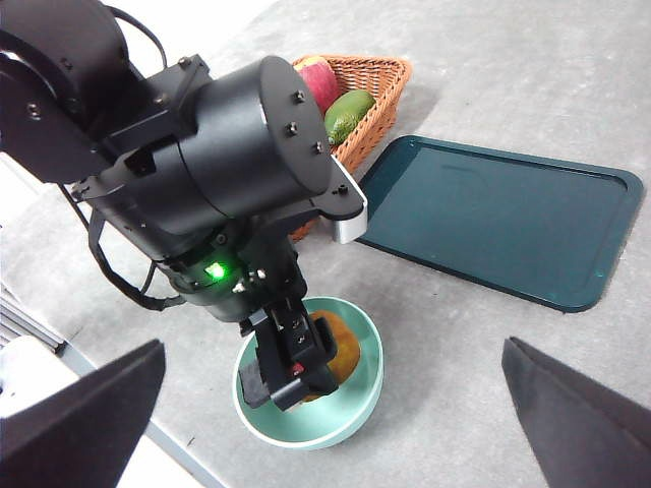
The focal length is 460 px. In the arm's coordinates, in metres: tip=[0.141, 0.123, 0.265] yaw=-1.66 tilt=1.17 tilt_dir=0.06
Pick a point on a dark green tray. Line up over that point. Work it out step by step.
Dark green tray: pixel (497, 220)
Spot straight below the gripper: below the picture
Gap right in the picture ≈ 0.085 m
Gap up in the picture ≈ 0.260 m
Picture right, in the arm's axes = (cos(yaw), sin(yaw)) = (cos(-1.66), sin(-1.66)) = (-0.089, -0.996)
Picture up, in the arm's axes = (-sin(yaw), cos(yaw)) = (0.996, -0.089)
Move = gap right * picture right + gap up * picture up = 0.085 * (-0.089, -0.996) + 0.260 * (0.996, -0.089) = (0.251, -0.108) m
Goal = tip + move = (0.141, 0.123) + (0.251, -0.108) = (0.392, 0.015) m
Length of the move = sqrt(0.251^2 + (-0.108)^2) = 0.273 m
Lined up to begin with (within 0.02 m)? 0.273 >= 0.02, so no
